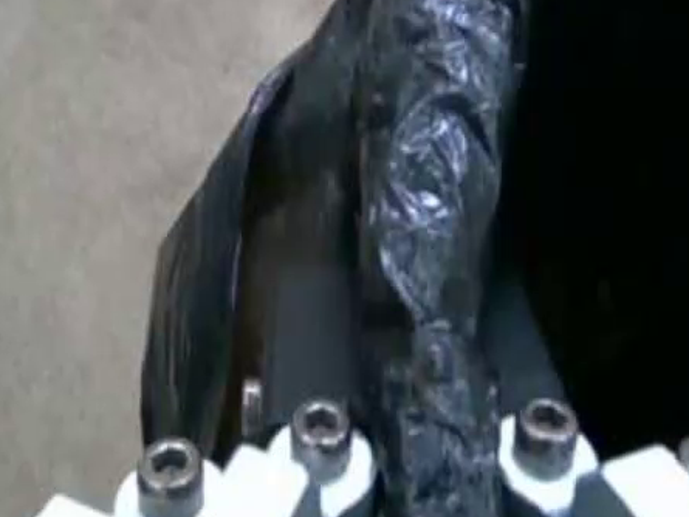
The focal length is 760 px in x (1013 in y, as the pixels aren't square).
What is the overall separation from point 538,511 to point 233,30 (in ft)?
2.29

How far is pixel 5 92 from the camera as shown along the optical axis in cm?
63.7

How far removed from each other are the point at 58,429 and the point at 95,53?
295mm

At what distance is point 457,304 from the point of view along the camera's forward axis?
4.11 inches

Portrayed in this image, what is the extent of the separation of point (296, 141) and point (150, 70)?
1.944 feet

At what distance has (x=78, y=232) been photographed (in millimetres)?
586

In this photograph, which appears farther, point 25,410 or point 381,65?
point 25,410

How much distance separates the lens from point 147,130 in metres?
0.66

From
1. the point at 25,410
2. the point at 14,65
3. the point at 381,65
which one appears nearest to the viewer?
the point at 381,65

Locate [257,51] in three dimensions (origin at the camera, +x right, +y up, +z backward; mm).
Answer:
(-85, 153, -743)

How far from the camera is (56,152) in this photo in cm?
61.9

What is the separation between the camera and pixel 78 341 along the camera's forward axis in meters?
0.54

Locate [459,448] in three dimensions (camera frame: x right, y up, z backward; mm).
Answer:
(15, -18, -98)

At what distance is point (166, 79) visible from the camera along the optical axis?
69.5 centimetres

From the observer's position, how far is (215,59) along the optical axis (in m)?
0.72

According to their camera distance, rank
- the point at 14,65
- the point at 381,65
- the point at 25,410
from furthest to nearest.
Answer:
the point at 14,65, the point at 25,410, the point at 381,65

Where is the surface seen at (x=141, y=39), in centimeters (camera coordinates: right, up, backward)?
(-19.3, 15.7, -71.2)

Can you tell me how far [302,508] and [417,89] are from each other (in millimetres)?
51

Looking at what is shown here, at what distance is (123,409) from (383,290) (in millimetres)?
453

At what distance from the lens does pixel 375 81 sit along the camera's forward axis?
118 millimetres

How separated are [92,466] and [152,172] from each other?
0.692 feet

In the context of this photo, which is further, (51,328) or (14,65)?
(14,65)
